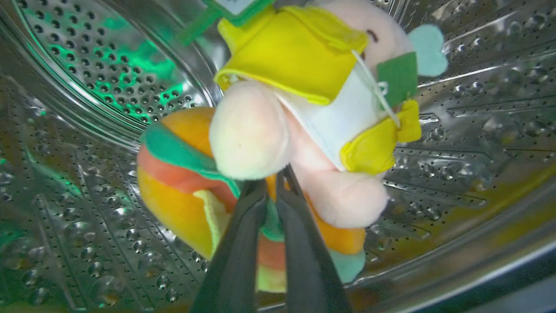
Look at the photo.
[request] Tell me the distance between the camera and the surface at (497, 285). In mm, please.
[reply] 92 mm
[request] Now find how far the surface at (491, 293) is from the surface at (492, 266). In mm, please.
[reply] 12 mm
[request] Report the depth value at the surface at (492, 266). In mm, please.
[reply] 97 mm
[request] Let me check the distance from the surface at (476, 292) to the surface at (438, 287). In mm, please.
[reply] 16 mm
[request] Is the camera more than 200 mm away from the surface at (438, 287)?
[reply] no
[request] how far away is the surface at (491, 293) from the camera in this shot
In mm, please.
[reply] 92 mm
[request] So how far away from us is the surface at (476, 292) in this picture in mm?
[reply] 96 mm
